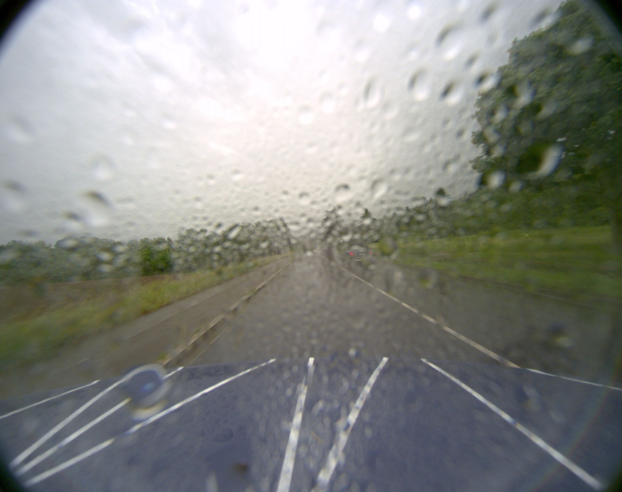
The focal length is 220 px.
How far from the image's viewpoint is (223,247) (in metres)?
55.9

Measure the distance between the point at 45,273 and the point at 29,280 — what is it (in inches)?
219

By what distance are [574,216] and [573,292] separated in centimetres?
6014

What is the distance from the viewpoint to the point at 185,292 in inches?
287

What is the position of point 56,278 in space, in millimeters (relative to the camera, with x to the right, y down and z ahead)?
(-79898, 9304, 68116)

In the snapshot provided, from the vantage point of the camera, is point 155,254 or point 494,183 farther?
point 155,254

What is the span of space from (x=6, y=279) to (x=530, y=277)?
398ft

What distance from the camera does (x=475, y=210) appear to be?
6708cm

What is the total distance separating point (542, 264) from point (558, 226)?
5437 cm

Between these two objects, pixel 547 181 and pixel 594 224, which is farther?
pixel 594 224

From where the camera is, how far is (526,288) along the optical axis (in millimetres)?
6583

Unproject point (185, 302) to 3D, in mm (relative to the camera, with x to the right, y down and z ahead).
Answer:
(-3826, 1627, 6589)

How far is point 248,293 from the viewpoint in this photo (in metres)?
7.52

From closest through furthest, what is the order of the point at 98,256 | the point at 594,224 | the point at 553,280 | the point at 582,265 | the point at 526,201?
1. the point at 553,280
2. the point at 582,265
3. the point at 594,224
4. the point at 526,201
5. the point at 98,256

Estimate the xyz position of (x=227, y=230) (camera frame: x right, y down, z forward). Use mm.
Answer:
(-22787, -4758, 58489)

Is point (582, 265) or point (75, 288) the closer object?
point (582, 265)

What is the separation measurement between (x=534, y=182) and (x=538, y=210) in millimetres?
53558

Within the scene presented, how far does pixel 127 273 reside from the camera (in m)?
66.4

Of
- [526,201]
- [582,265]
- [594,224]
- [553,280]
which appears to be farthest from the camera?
[526,201]

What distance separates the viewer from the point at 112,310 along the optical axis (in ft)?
19.1

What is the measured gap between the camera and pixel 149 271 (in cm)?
6624

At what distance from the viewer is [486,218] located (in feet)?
194

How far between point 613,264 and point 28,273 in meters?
120
